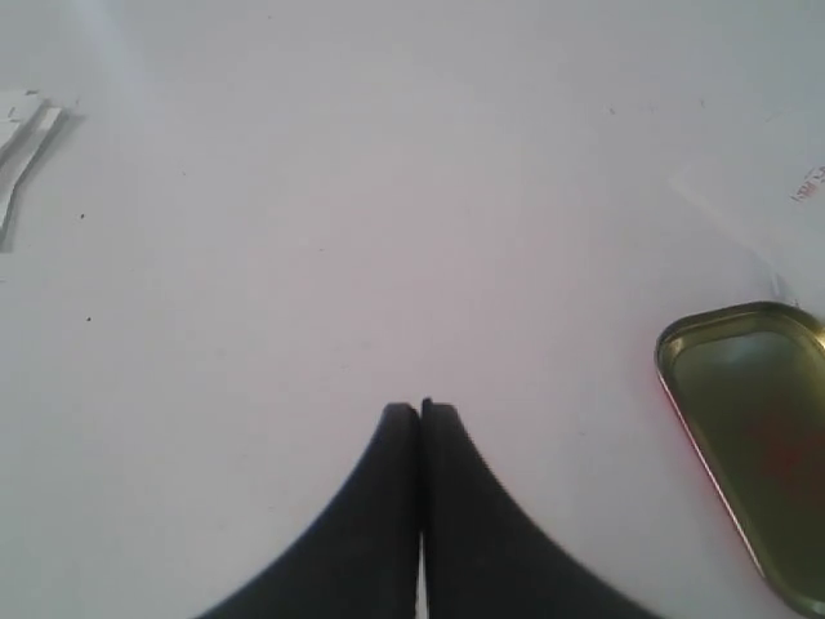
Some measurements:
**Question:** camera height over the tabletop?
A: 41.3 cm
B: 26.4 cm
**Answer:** B

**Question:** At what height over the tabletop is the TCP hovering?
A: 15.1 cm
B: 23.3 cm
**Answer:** A

